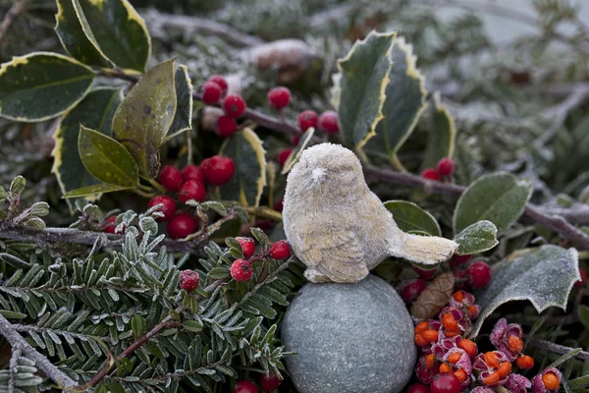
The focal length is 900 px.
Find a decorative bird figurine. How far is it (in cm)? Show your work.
Location: (346, 220)
Edge pixels: (287, 179), (436, 263)
Apparent size = √((436 - 287)² + (263 - 179)²) = 171 px
True size ≈ 7.2 cm
Distance from the camera = focal length × true size / apparent size = 900 × 7.2 / 171 = 37.9 cm
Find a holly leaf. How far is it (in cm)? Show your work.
Location: (400, 103)
Edge pixels: (389, 159), (410, 45)
Apparent size = √((410 - 389)² + (159 - 45)²) = 116 px
True size ≈ 6.0 cm
Distance from the camera = focal length × true size / apparent size = 900 × 6.0 / 116 = 46.6 cm
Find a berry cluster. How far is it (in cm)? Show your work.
Location: (188, 192)
Edge pixels: (163, 220), (220, 156)
Apparent size = √((220 - 163)² + (220 - 156)²) = 86 px
True size ≈ 4.0 cm
Distance from the camera = focal length × true size / apparent size = 900 × 4.0 / 86 = 41.9 cm
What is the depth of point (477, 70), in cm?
63.7
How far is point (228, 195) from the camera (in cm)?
43.7
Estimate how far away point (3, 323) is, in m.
0.362
